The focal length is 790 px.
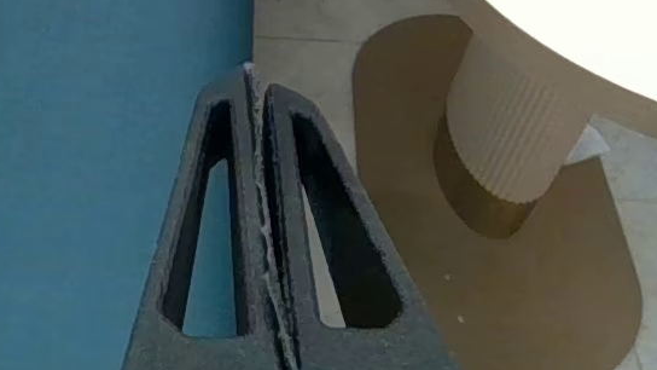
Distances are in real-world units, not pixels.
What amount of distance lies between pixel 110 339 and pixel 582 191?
90.3 centimetres

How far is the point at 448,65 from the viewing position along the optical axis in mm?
1421

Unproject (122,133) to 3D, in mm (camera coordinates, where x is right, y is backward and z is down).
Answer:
(-184, -687, -46)

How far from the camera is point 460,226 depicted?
3.961ft

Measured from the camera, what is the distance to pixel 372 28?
4.927 feet

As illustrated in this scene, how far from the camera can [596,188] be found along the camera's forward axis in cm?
130.1

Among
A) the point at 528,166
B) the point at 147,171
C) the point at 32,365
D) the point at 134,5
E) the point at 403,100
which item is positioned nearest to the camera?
the point at 32,365

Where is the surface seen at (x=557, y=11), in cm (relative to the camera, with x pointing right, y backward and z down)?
(10.8, -40.2, -8.5)

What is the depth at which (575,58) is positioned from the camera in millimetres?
382

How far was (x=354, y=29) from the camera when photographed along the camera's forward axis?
1497 mm

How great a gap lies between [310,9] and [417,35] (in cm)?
21.1

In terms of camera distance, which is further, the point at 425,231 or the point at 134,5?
the point at 425,231

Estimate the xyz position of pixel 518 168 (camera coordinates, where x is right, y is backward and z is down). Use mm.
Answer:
(238, -1074, -24)

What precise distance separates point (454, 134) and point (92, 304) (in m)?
0.686

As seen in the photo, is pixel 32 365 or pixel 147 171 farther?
pixel 147 171

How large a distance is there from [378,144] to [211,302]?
0.710 metres

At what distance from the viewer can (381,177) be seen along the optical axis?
1244 mm

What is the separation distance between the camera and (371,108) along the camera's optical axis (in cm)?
133.7

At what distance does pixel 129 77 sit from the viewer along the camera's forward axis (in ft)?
2.386

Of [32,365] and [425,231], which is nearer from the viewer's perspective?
[32,365]

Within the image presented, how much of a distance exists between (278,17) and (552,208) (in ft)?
1.955

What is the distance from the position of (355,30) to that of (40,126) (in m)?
0.903

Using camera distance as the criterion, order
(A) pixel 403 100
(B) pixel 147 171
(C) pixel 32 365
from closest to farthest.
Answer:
(C) pixel 32 365
(B) pixel 147 171
(A) pixel 403 100
